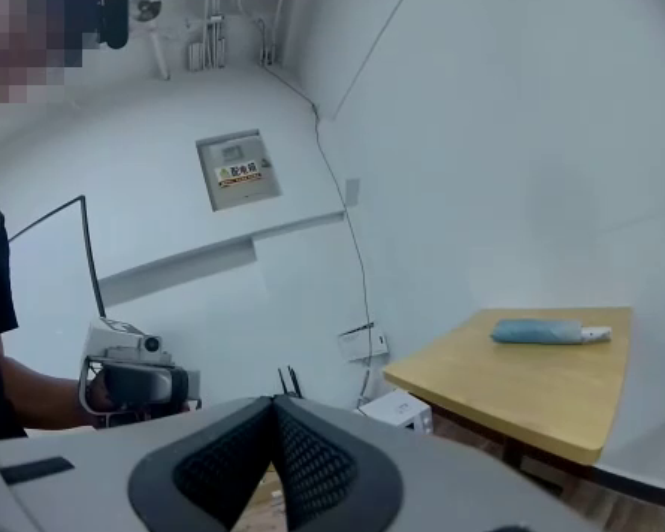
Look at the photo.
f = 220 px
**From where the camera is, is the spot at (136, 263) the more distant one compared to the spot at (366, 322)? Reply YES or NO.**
NO

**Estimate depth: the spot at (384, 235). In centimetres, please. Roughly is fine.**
146 cm

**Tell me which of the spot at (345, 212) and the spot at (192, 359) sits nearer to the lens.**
the spot at (192, 359)

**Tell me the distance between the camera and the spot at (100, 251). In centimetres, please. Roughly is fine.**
94 cm

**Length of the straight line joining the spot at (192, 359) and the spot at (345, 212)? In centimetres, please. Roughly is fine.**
143 cm

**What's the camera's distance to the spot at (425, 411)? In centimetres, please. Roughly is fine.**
104 cm

